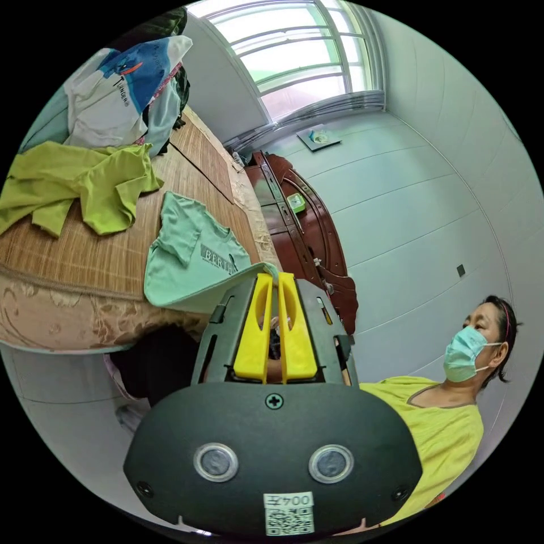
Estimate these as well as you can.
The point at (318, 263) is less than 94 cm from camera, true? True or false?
False.
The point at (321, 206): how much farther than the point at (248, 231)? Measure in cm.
Around 42 cm.
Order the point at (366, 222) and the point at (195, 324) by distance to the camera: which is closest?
The point at (195, 324).
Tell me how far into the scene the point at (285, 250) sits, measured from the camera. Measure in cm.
Around 156 cm.
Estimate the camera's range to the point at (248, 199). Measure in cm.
Around 162 cm.
